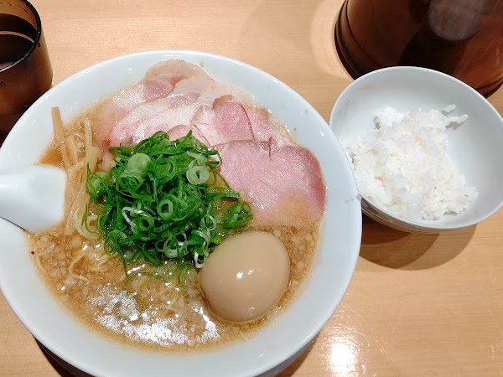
**Question:** Could you estimate how far the white rice is from the camera?
**Answer:** 340 millimeters.

**Question:** Distance of the chopped green onion from the lens?
**Answer:** 288 millimeters.

**Question:** Under 100 millimeters from the camera, the soft-boiled egg at column 246, row 276?
**Answer:** No.

**Question:** Along the viewing direction, how far away is pixel column 460, row 32?
**Answer:** 336 millimeters.

**Question:** Camera-to-pixel column 90, row 202 range?
**Answer:** 314 millimeters.

**Question:** is pixel column 93, row 41 closer than 200 millimeters to the camera
**Answer:** No.

